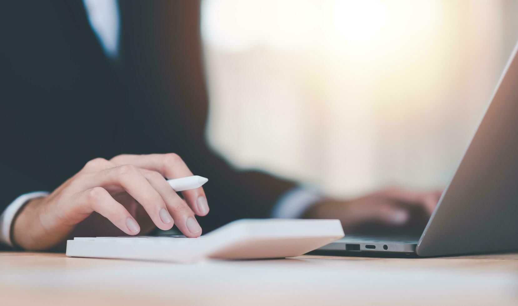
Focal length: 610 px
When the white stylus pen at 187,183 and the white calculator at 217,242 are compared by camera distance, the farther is the white stylus pen.
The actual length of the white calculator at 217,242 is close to 0.20 meters.
